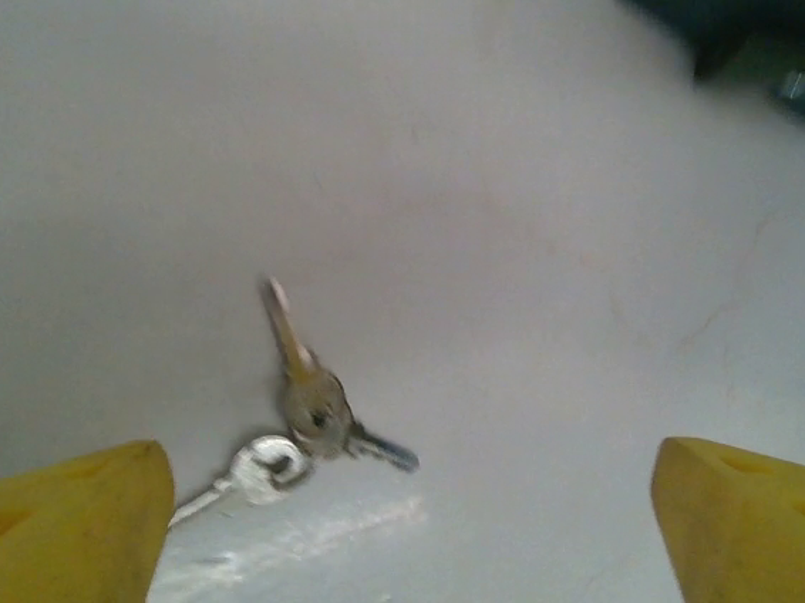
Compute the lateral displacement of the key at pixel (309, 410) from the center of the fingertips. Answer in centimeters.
Roughly 2.4cm left.
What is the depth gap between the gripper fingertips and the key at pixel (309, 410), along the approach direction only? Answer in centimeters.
That'd be 3.5cm.
